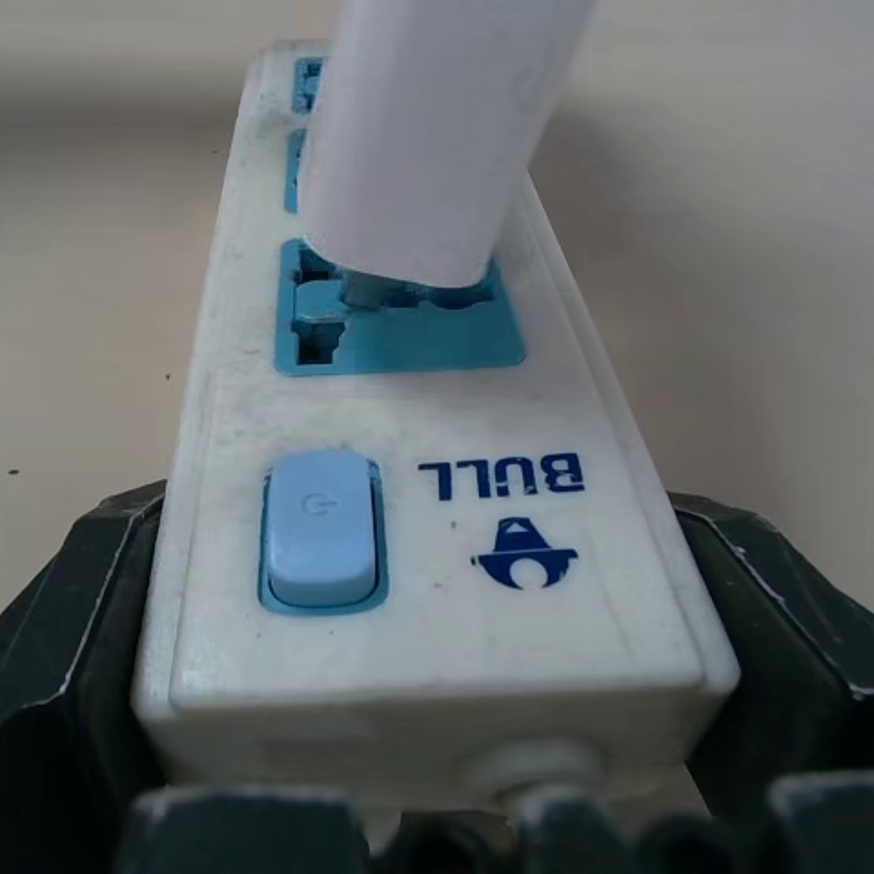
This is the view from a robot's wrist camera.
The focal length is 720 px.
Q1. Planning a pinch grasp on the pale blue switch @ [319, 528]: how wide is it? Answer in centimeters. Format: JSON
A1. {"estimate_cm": 1.0}

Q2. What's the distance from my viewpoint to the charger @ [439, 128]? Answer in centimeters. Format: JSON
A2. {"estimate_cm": 6.9}

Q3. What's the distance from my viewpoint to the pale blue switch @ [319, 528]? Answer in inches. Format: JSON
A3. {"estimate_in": 2.7}

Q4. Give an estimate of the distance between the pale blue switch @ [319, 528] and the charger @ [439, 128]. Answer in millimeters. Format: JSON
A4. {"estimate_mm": 40}

